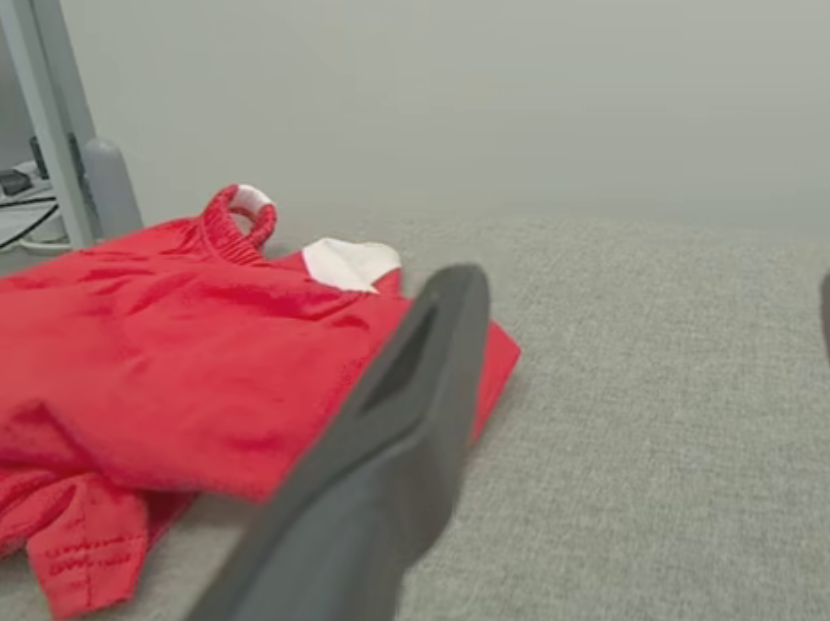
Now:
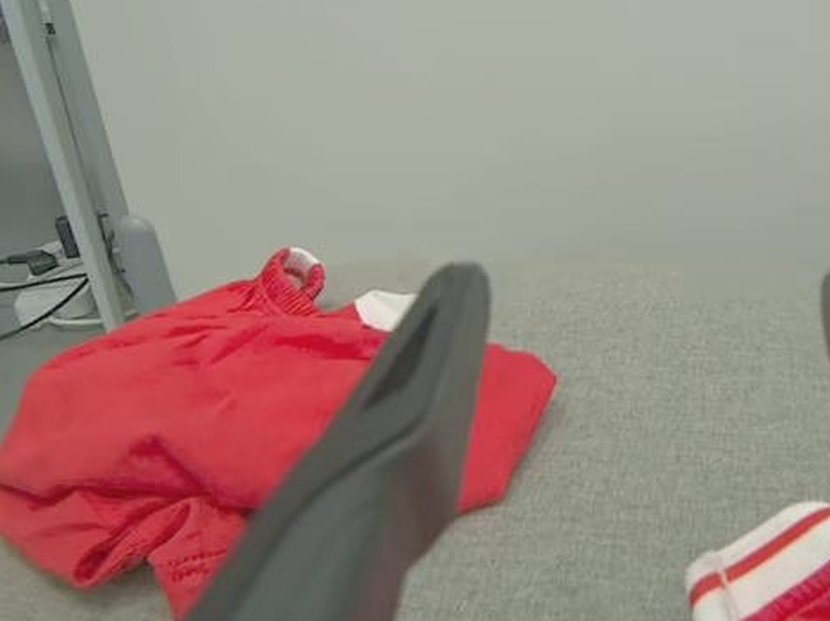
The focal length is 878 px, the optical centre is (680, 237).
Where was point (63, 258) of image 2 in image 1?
[36, 179]
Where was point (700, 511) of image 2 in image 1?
[674, 519]
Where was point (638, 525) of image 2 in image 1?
[600, 532]
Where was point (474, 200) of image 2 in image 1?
[459, 141]
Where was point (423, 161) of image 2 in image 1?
[405, 96]
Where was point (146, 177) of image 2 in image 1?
[114, 98]
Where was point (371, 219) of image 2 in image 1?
[349, 156]
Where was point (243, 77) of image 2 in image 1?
out of view
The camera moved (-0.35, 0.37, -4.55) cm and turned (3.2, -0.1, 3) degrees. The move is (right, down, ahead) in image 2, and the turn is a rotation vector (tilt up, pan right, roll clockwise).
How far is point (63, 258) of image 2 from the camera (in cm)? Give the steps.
Same point in image 1: (36, 179)
Lens distortion: too large to triangulate
Depth by eye ≈ 135.3 cm
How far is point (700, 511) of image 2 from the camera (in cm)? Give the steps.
Same point in image 1: (674, 519)
Lens distortion: small
With the camera's turn undone = (674, 519) rotated by (-3.2, 0.1, -3) degrees = (692, 574)
Parallax in y = 574 - 511 = 63 px
Pixels from centre = 574 - 237 = 337 px
Depth = (focal length × move down - pixels from centre × move ahead) / parallax = (878 × 0.37 - 337 × (-4.55)) / 63 = (324.86 - (-1533.35)) / 63 = 1858.21 / 63 = 29.5 cm
